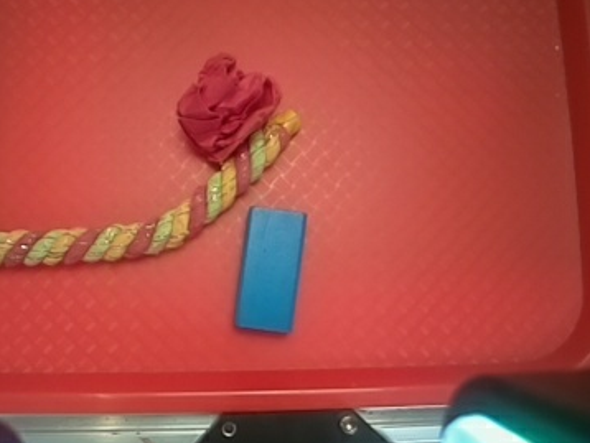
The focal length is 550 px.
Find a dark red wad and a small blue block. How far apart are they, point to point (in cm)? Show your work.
Dark red wad: pixel (228, 107), depth: about 25.5 cm
Small blue block: pixel (271, 272), depth: about 26.9 cm
Difference across the image: about 8.0 cm
Depth difference = 26.9 - 25.5 = 1.4 cm
Straight-line distance = sqrt(difference across the image^2 + depth difference^2) = sqrt(8.0^2 + 1.4^2) = 8.1 cm
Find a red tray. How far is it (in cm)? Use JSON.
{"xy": [457, 60], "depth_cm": 28.7}
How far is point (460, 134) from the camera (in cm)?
28.5
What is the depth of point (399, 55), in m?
0.286
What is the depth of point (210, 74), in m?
0.254
